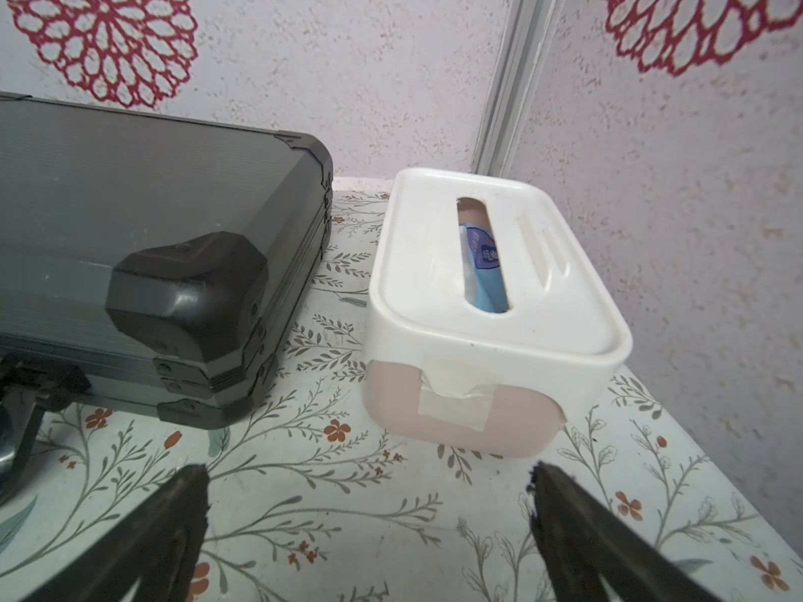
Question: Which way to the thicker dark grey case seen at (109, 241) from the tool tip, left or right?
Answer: Left, I think.

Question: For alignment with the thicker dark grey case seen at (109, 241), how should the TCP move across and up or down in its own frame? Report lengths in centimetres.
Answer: Go 12.4 centimetres left and 3.8 centimetres up.

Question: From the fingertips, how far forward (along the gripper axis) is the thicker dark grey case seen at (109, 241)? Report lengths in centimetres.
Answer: Close to 8.7 centimetres.

